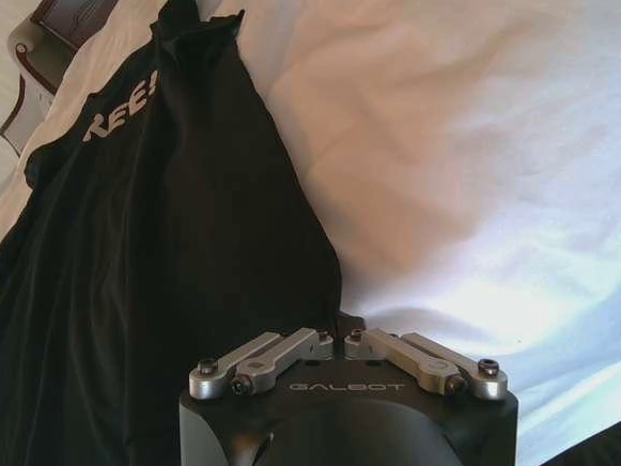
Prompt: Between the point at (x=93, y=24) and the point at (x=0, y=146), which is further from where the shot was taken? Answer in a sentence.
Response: The point at (x=0, y=146) is the more distant one.

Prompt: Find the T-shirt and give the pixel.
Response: (x=168, y=245)

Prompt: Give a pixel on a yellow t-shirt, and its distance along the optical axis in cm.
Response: I can't tell, because I don't see any yellow t-shirt.

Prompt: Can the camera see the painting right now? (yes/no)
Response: no

